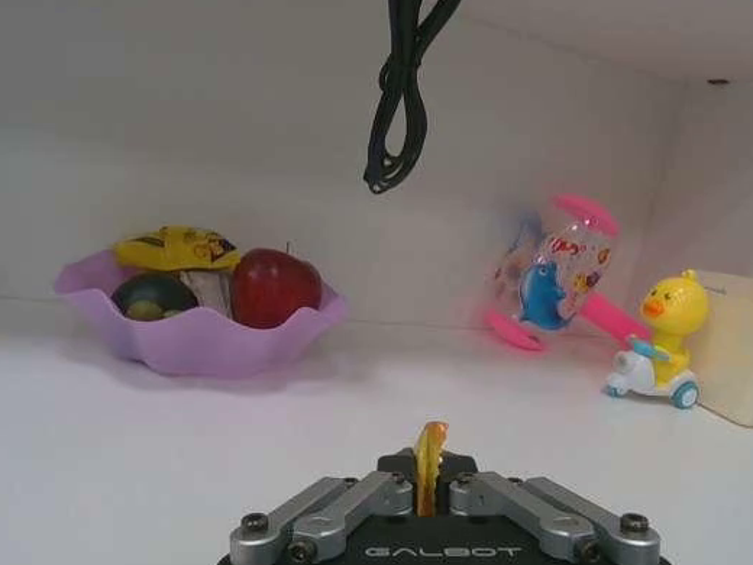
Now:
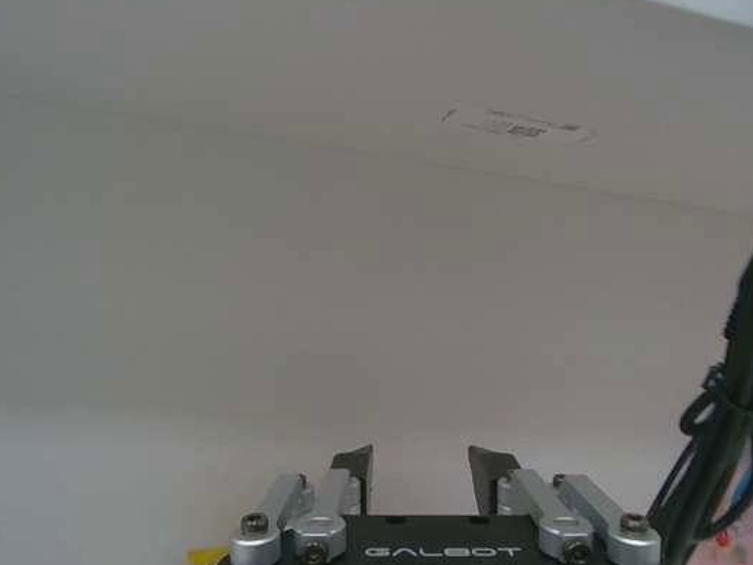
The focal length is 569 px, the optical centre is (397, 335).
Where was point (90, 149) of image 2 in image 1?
out of view
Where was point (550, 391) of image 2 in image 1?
hidden
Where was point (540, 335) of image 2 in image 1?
hidden
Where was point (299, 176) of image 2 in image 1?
out of view
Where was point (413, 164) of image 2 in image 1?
out of view
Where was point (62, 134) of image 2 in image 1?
out of view
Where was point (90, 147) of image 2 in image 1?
out of view
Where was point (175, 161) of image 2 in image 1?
out of view
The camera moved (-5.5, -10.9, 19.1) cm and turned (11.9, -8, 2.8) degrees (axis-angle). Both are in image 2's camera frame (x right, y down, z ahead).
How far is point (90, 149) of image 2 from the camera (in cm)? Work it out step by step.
Match in image 1: out of view, so can't triangulate
Estimated depth ~ 36.9 cm
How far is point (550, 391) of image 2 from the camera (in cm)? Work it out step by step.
Match in image 1: hidden, so can't triangulate
Estimated depth ~ 46.9 cm
